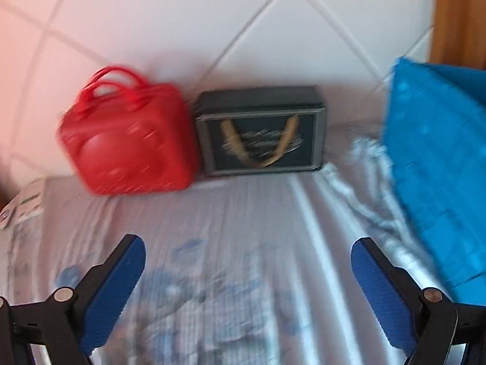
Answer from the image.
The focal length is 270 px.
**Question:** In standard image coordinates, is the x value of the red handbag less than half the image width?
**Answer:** yes

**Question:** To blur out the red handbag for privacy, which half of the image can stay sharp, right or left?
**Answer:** right

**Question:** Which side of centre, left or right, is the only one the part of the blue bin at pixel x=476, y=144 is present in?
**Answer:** right

